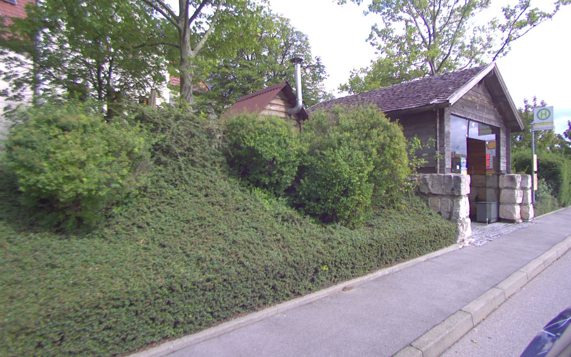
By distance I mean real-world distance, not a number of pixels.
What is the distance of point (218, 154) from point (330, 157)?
1457 mm

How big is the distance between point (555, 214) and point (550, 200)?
1.66 feet

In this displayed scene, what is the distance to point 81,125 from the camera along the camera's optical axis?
260 centimetres

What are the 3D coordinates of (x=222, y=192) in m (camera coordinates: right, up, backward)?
(-0.75, -0.16, -3.91)

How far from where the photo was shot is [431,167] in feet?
21.8

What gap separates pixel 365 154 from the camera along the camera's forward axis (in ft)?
14.4

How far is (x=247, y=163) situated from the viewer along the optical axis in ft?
14.3

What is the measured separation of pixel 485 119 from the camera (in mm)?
8016

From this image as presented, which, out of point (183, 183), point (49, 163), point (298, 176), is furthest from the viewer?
point (298, 176)

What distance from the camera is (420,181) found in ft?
18.5

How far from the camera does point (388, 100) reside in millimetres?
7796

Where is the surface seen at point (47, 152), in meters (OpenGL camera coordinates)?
(-1.70, 0.18, -2.35)

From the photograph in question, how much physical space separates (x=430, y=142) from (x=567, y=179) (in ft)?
29.7

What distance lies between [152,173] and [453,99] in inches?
212

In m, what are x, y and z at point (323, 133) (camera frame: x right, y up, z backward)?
(0.53, 0.61, -4.54)

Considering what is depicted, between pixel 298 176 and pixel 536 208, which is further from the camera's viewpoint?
pixel 536 208

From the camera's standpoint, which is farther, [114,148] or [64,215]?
[114,148]

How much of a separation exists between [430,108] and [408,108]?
0.47m

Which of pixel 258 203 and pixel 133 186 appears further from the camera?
pixel 258 203

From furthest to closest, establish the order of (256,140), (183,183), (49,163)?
(256,140)
(183,183)
(49,163)

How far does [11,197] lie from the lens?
8.78ft

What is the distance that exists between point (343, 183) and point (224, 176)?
4.99ft

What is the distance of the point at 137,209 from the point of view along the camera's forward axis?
10.4ft
